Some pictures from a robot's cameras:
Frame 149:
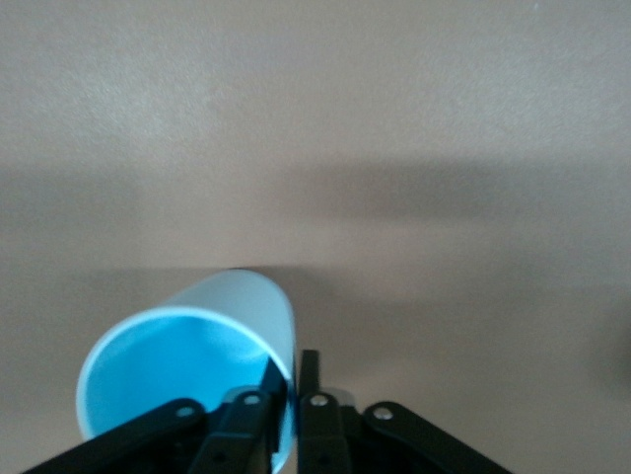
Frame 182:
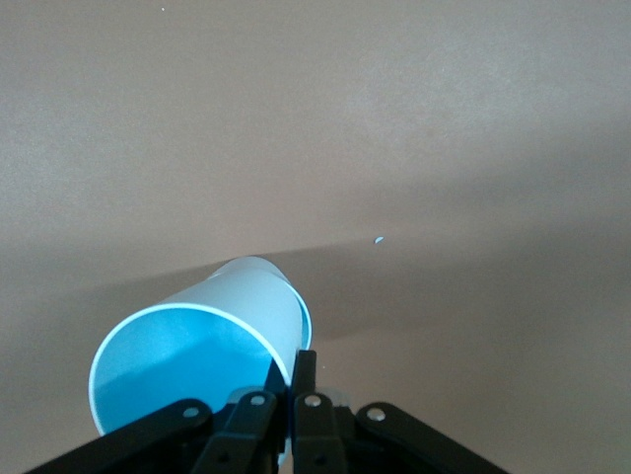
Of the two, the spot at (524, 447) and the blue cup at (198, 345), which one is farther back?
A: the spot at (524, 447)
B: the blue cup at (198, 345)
A: the spot at (524, 447)
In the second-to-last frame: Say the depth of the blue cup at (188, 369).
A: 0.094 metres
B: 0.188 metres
B: 0.188 metres
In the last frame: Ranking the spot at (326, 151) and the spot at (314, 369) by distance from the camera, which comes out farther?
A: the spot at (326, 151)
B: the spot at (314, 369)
A: the spot at (326, 151)
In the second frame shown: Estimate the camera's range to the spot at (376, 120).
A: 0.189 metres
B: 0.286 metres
B: 0.286 metres
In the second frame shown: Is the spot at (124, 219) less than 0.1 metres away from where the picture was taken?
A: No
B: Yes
A: No
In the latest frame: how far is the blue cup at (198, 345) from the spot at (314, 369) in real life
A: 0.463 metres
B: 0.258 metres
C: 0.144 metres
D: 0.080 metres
D: 0.080 metres
